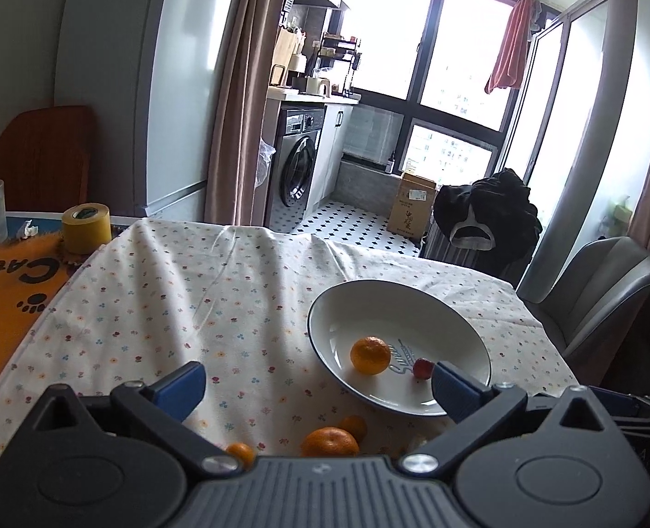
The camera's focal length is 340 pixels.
Pixel (146, 139) is how far from the camera?
A: 144.5 cm B: 82.0 cm C: 46.5 cm
=> B
Pixel (374, 378) is how far from the camera?
A: 32.9 cm B: 54.9 cm C: 19.7 cm D: 11.8 cm
=> A
Pixel (354, 65) is how far from the camera?
A: 123.9 cm B: 173.9 cm C: 88.3 cm D: 244.1 cm
=> D
Pixel (528, 177) is how far from the camera?
A: 173.5 cm B: 342.8 cm C: 243.9 cm D: 123.4 cm
=> A
Pixel (84, 50) is how far from the camera?
A: 72.7 cm B: 37.0 cm
=> A
